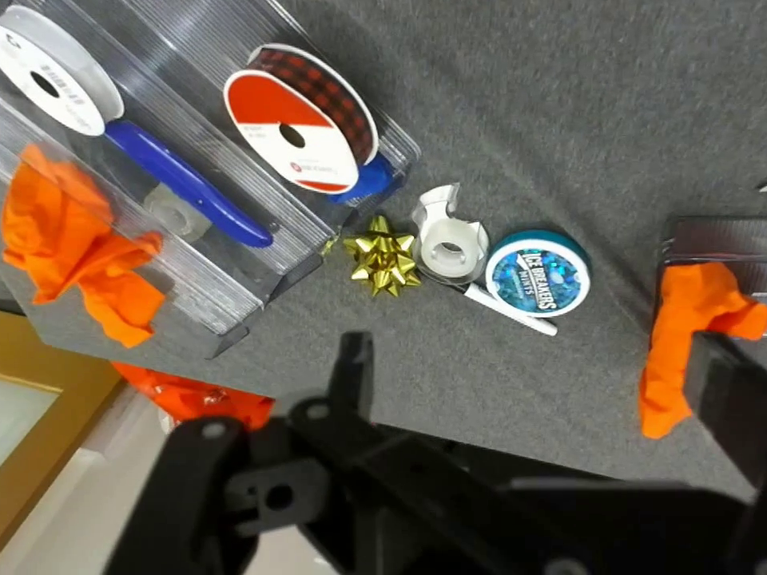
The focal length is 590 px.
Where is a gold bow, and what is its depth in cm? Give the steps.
Location: (381, 255)
Endpoints: (373, 217), (392, 296)
Apparent size = sqrt((392 - 373)^2 + (296 - 217)^2) = 81 px
Real size ≈ 6.9 cm
Depth = focal length * real size / apparent size = 590 * 6.9 / 81 = 50.3 cm
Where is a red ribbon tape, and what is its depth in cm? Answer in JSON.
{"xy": [303, 116], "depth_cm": 35.4}
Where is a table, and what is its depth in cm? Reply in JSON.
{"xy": [534, 87], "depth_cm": 35.6}
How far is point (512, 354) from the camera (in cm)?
52.2
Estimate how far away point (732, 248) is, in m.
0.39
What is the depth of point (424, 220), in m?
0.43
